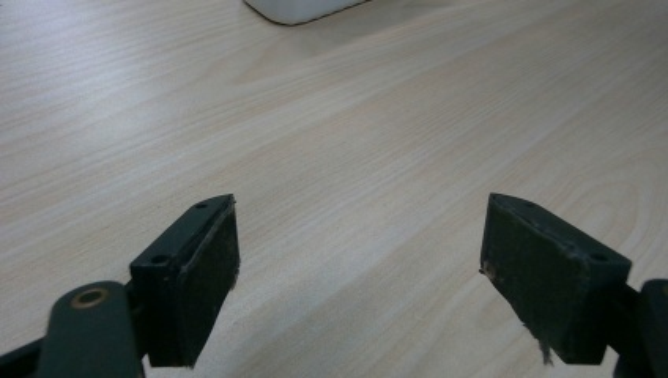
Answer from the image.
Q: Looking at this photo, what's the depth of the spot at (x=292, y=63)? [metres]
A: 0.22 m
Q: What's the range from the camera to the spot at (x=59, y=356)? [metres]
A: 0.05 m
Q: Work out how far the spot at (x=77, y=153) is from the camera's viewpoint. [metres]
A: 0.16 m
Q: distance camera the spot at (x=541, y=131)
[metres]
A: 0.20 m
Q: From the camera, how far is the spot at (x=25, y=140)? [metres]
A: 0.16 m
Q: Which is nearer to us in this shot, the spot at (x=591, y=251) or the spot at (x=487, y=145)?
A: The spot at (x=591, y=251)
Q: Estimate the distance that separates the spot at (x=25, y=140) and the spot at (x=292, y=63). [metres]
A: 0.14 m
